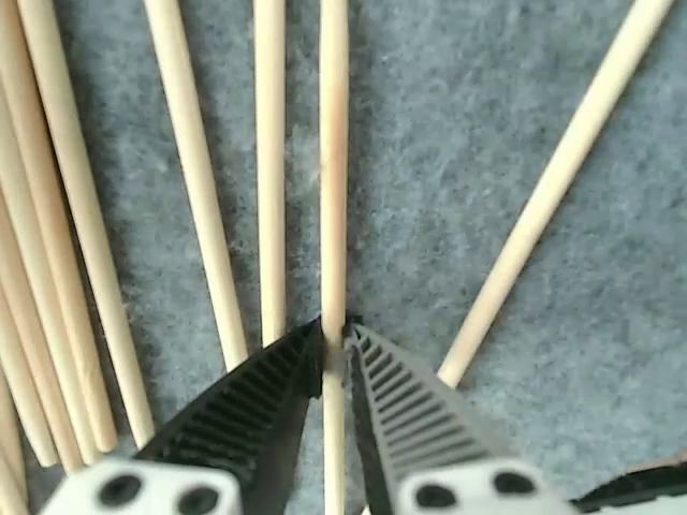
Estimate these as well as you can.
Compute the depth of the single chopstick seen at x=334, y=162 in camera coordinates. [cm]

10.0 cm

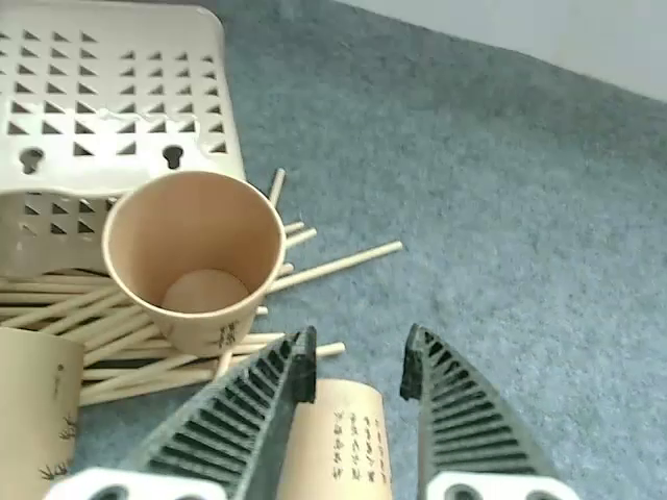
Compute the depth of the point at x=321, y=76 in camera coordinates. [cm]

41.2 cm

